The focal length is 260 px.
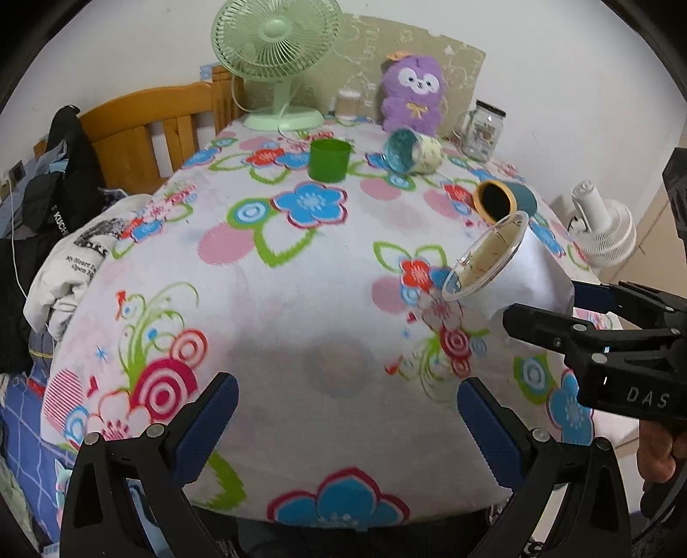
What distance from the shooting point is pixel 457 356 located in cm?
18.4

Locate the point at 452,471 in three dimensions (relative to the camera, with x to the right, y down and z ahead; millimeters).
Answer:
(68, 108, 132)

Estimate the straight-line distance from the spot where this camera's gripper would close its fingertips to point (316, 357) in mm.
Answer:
45

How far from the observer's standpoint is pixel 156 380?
14.0cm

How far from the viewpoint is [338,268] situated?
222 mm

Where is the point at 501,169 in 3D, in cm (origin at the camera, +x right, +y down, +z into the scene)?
(37.3, -31.4, 49.8)

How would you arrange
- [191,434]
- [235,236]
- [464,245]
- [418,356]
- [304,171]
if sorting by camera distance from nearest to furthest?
[191,434] → [418,356] → [235,236] → [464,245] → [304,171]

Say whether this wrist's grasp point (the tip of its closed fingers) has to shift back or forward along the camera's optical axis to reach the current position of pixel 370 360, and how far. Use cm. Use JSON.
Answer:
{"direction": "forward", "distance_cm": 4.4}

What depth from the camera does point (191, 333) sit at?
0.166 meters

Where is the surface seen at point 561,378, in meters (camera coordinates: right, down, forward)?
(0.205, 0.075, 0.180)

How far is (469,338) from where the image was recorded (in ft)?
0.644

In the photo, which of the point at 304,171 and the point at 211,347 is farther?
the point at 304,171

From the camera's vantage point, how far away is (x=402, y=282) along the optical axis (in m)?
0.221

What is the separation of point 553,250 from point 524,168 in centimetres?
50.2

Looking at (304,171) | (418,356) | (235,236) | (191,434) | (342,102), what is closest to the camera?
(191,434)

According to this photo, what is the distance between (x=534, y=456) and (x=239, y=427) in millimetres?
147

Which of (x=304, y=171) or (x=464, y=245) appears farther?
(x=304, y=171)

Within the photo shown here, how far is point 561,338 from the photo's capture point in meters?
0.089

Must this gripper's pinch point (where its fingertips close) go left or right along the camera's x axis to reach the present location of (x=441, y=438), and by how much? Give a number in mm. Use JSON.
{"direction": "right", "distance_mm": 62}

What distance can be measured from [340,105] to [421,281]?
0.504 meters

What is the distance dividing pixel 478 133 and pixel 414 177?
0.884 ft

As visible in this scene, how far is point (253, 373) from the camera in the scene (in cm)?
15.8

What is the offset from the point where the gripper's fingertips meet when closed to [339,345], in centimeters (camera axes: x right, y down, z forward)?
(-0.4, -0.4, 4.8)

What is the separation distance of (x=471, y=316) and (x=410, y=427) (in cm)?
11.2

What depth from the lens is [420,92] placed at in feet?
1.344

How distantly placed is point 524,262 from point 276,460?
17.5cm

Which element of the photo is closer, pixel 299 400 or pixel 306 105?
pixel 299 400
